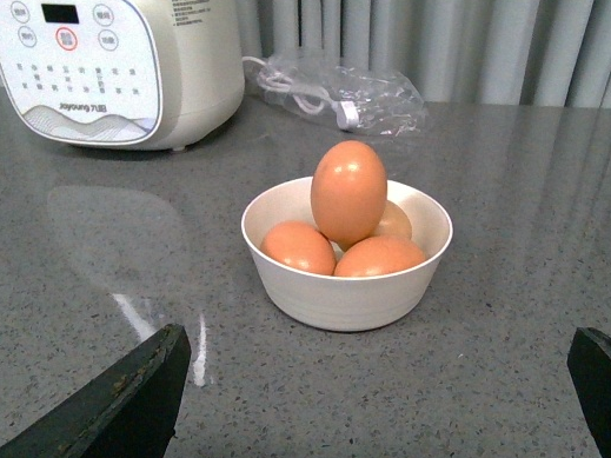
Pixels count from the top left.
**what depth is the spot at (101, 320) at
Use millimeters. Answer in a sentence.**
The distance between the lens and the spot at (101, 320) is 270 mm.

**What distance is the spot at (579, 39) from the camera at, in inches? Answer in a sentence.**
The spot at (579, 39) sits 24.2 in from the camera.

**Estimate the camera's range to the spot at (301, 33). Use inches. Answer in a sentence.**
The distance between the lens and the spot at (301, 33) is 25.7 in.

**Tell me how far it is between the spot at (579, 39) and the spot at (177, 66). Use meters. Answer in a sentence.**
The spot at (177, 66) lies at a distance from the spot at (579, 39) of about 0.534 m.

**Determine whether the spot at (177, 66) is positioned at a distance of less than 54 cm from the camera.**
Yes

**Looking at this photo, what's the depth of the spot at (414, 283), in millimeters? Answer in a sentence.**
The camera is separated from the spot at (414, 283) by 238 mm.

